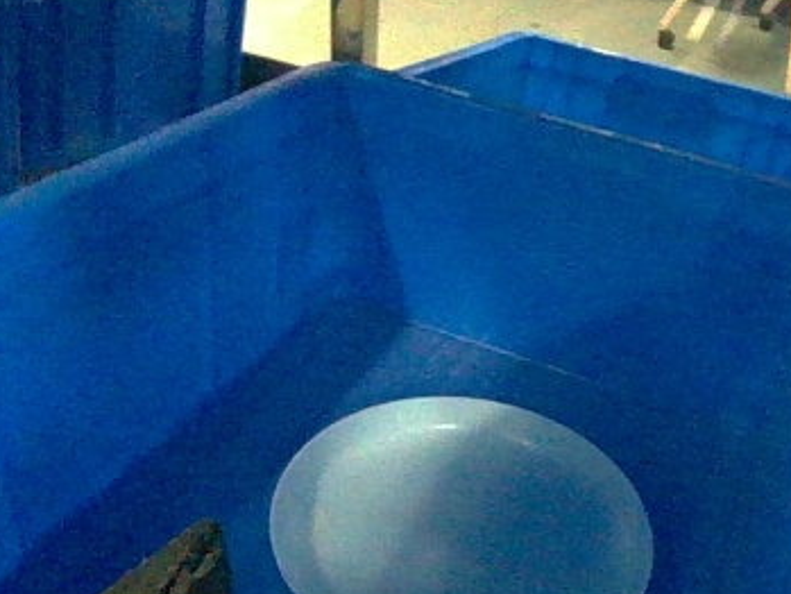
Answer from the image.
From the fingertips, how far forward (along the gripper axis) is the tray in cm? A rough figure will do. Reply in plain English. Estimated 28cm.
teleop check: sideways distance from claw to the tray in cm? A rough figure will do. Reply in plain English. Should be 5cm to the left.
